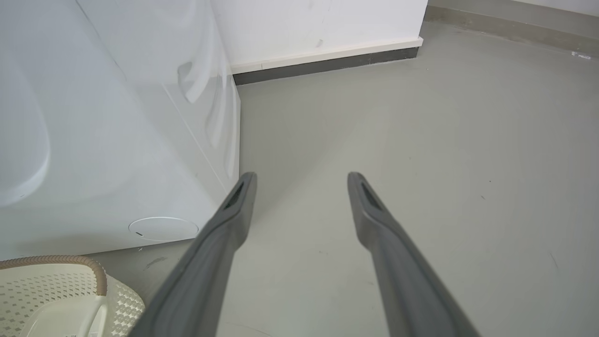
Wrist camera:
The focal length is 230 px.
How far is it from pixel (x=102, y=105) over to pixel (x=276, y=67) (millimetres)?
The distance is about 690 millimetres.

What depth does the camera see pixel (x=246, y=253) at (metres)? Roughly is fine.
Approximately 0.48 metres.

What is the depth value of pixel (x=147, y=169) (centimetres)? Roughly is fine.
29 centimetres or so.

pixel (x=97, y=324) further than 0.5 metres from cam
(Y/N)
N

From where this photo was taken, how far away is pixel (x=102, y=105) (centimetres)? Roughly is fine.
Around 21 centimetres.

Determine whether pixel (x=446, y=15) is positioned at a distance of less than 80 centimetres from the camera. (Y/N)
N

